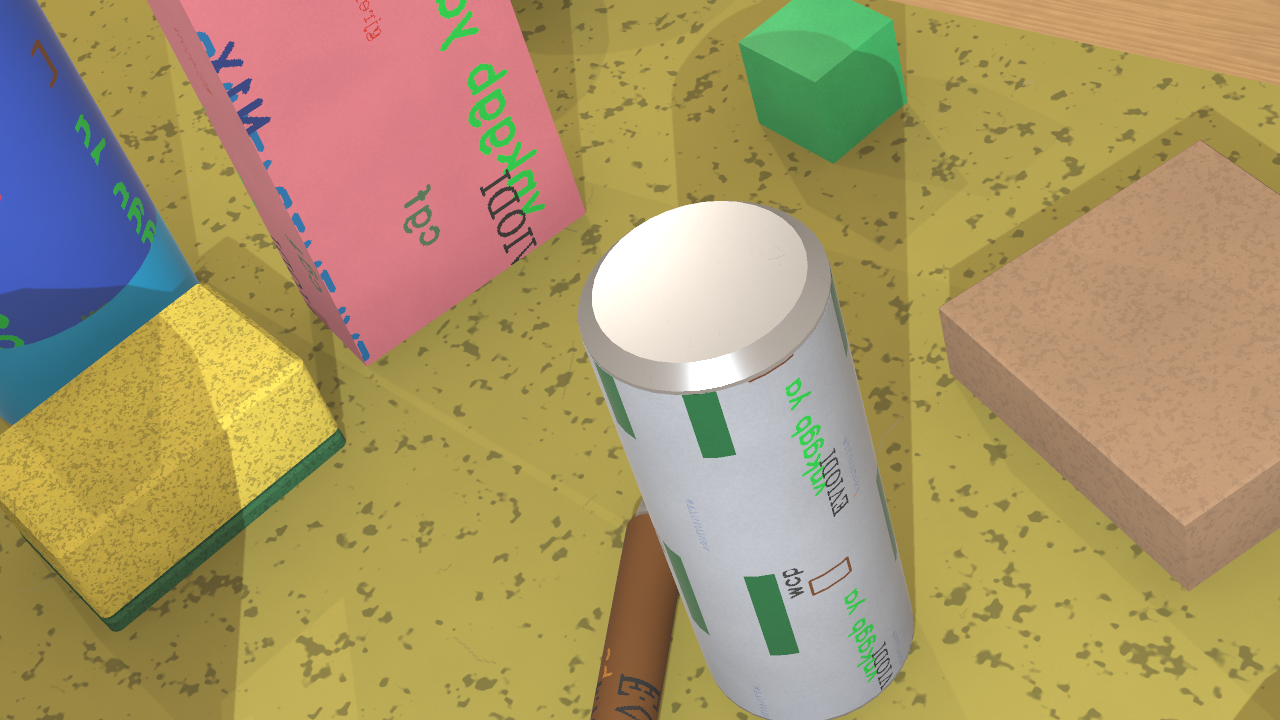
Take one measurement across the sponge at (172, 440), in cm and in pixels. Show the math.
Actual span: about 8.7 cm
Edges: (37, 552), (285, 347)
Apparent span = sqrt((285 - 37)^2 + (552 - 347)^2) = 322 px
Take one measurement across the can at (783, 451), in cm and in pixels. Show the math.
Actual span: about 5.1 cm
Edges: (646, 505), (866, 420)
Apparent span = sqrt((866 - 646)^2 + (505 - 420)^2) = 236 px
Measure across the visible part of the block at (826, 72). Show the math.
Actual span: about 4.7 cm
Edges: (776, 12), (873, 129)
Apparent span = sqrt((873 - 776)^2 + (129 - 12)^2) = 152 px
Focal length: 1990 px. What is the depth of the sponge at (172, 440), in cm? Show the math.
Distance = focal length * actual span / apparent span = 1990 * 8.7 / 322 = 53.8 cm
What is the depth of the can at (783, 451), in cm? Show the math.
Distance = focal length * actual span / apparent span = 1990 * 5.1 / 236 = 43.0 cm
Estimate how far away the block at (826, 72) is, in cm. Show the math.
Distance = focal length * actual span / apparent span = 1990 * 4.7 / 152 = 61.5 cm
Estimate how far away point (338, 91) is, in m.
0.545
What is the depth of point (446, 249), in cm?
59.8
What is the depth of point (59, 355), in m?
0.592
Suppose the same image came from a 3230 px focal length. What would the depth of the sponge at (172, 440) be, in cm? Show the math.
Distance = focal length * actual span / apparent span = 3230 * 8.7 / 322 = 87.3 cm
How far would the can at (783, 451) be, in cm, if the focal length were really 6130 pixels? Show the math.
Distance = focal length * actual span / apparent span = 6130 * 5.1 / 236 = 132.5 cm
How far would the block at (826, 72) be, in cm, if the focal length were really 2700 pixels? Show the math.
Distance = focal length * actual span / apparent span = 2700 * 4.7 / 152 = 83.5 cm
